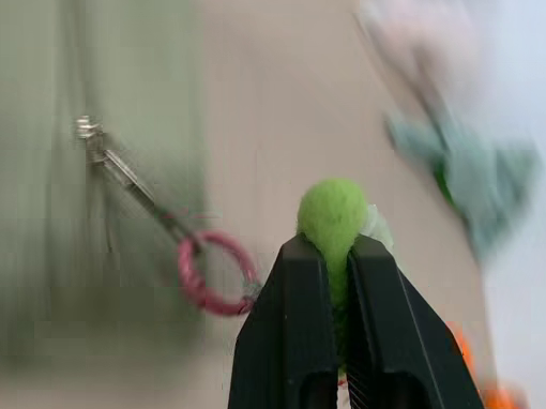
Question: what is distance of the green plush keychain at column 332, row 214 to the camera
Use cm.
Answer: 8.4

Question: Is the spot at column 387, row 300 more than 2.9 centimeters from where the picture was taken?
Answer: yes

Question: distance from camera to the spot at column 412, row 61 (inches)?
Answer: 21.5

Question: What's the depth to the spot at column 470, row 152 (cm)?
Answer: 55.2

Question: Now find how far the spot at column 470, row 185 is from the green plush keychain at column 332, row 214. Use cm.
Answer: 53.4

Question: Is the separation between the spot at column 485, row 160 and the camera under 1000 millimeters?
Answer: yes

